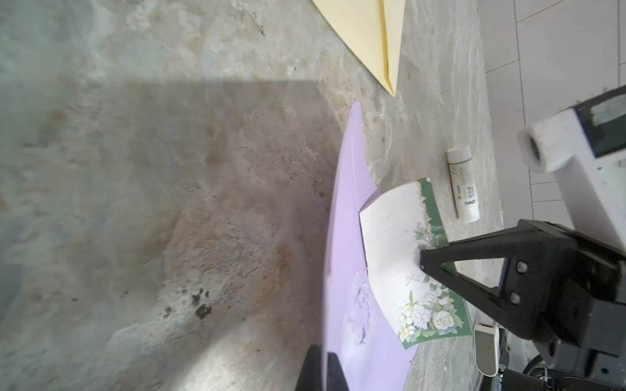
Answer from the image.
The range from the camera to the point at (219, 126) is 11.6 centimetres.
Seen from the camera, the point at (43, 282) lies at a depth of 7.3 centimetres.
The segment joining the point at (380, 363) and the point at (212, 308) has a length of 12.5 centimetres.
